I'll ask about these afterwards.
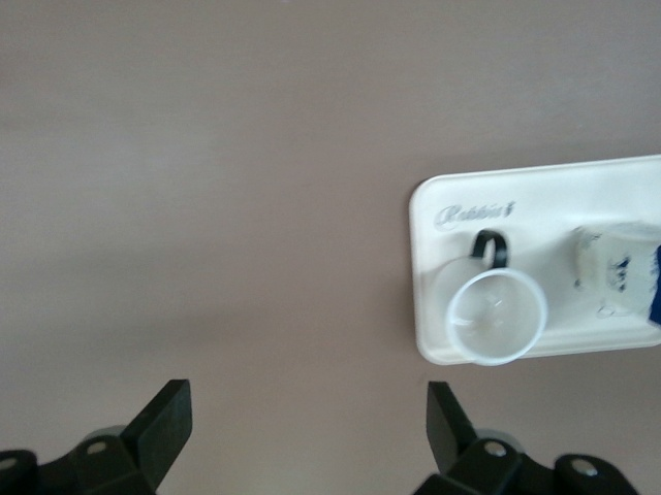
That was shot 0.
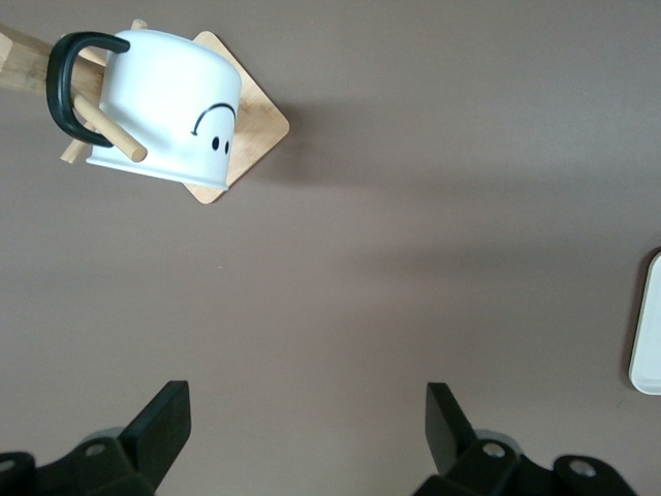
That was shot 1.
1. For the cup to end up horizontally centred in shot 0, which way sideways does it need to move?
left
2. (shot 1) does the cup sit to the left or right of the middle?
left
